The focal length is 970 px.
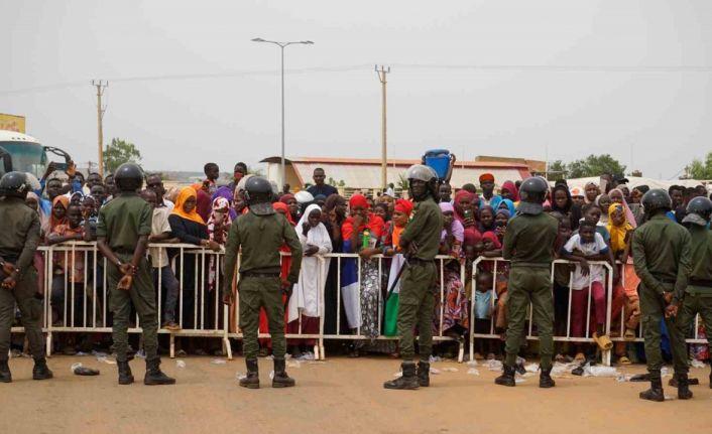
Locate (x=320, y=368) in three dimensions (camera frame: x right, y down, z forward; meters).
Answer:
(-0.40, 1.68, 10.76)

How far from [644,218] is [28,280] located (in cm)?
615

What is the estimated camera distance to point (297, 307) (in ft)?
37.4

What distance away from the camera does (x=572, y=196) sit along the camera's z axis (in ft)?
42.4

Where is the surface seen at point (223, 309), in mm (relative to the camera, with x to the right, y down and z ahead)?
(-1567, 1097, 11438)

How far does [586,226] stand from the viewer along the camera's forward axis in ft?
36.3

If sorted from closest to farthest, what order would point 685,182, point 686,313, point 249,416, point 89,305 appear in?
point 249,416, point 686,313, point 89,305, point 685,182

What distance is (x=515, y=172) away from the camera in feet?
198

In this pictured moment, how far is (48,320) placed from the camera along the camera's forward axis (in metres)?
11.0

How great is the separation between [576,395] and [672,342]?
3.39 ft

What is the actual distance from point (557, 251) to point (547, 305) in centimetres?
175

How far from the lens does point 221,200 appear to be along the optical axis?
11578 mm

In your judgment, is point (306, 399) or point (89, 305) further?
point (89, 305)

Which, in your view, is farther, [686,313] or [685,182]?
[685,182]

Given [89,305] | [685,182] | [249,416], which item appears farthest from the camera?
[685,182]

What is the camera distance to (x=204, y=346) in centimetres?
1162

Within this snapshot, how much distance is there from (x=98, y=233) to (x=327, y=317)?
3280 mm

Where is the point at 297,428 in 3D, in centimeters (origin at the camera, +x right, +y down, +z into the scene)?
(-46, 166, 758)

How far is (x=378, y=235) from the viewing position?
38.2 feet

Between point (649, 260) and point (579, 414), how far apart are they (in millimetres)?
1786

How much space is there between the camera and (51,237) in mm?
11055

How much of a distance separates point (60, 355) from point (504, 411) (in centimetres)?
543

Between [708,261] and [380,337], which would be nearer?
[708,261]
